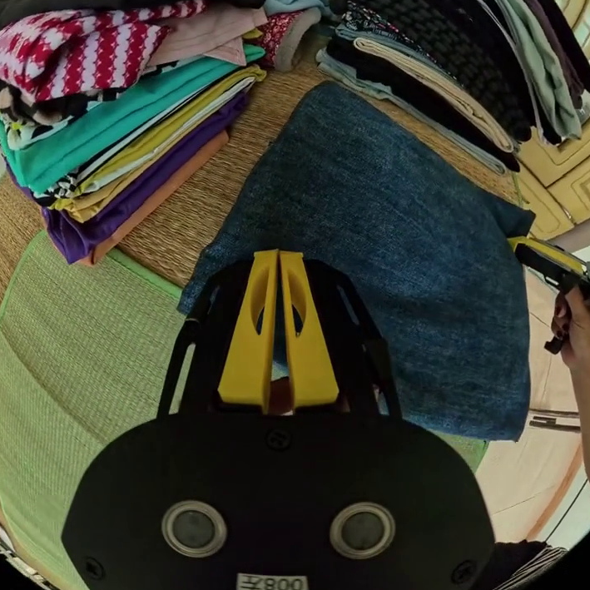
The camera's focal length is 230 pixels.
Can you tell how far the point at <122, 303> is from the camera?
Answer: 0.230 m
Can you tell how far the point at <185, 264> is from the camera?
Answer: 0.246 m
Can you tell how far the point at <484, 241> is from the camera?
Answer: 0.227 m
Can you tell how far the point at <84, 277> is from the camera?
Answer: 0.226 m
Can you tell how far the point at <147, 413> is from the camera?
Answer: 0.219 m
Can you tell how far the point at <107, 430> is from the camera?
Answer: 0.208 m
